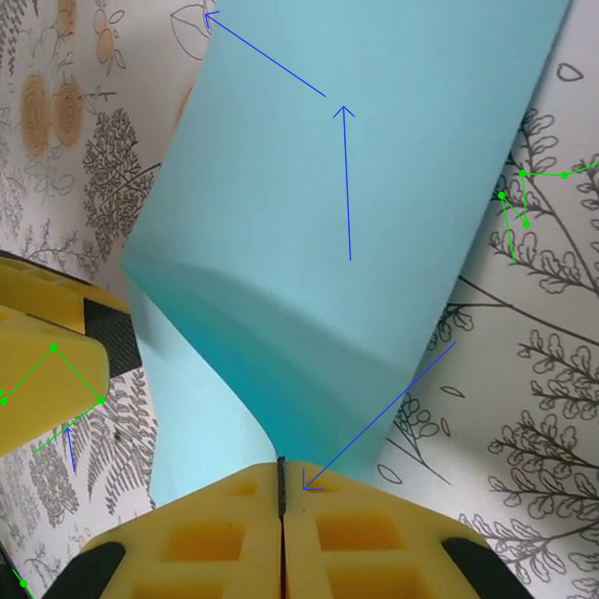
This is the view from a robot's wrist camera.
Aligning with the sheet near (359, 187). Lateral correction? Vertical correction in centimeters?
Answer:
right by 1.8, then up by 4.8
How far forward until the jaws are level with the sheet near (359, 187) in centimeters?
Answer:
3.8
